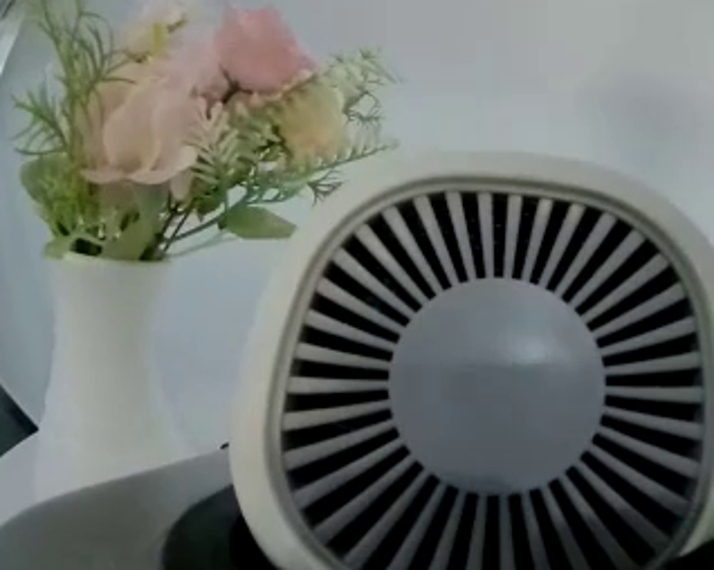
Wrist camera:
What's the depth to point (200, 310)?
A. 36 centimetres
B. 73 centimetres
B

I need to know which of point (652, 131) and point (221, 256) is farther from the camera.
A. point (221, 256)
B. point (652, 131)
A

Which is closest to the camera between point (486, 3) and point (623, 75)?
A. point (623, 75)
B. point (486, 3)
A

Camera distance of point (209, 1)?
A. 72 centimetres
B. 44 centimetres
A

